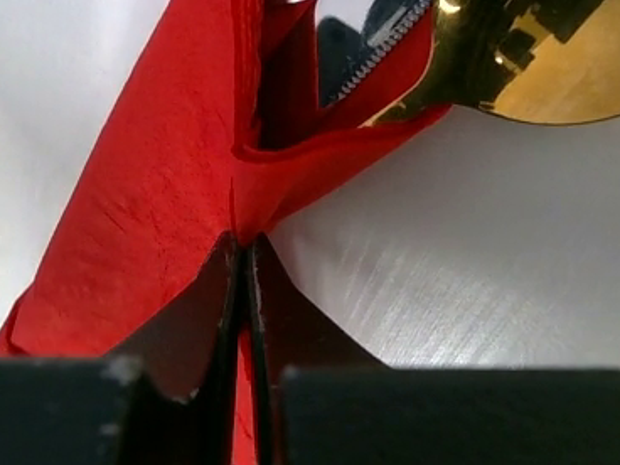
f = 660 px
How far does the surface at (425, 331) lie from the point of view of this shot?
14.6 centimetres
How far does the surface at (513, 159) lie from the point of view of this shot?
11.8 centimetres
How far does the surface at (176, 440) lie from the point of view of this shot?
4.7 centimetres
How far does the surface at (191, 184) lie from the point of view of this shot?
15.0 centimetres
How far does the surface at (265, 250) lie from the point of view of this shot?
13.3 centimetres
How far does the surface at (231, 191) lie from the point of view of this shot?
13.7 centimetres
